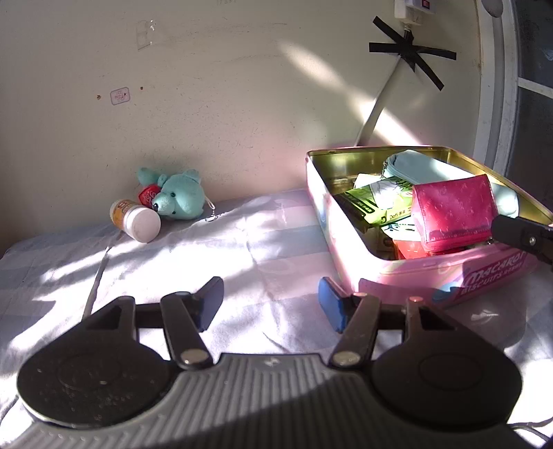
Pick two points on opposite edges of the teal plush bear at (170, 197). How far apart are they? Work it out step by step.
Physical span ≈ 6.2 cm
Opposite edges: (170, 216), (171, 175)
Span in the image = √((171 - 170)² + (216 - 175)²) = 41 px
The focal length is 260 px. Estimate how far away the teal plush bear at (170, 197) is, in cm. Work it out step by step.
Depth = focal length × physical span / span in the image = 260 × 6.2 / 41 = 39.3 cm
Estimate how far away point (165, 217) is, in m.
0.397
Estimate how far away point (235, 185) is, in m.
0.441
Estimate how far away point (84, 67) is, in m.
0.276
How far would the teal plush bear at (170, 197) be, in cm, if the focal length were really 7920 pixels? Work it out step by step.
Depth = focal length × physical span / span in the image = 7920 × 6.2 / 41 = 1197.7 cm
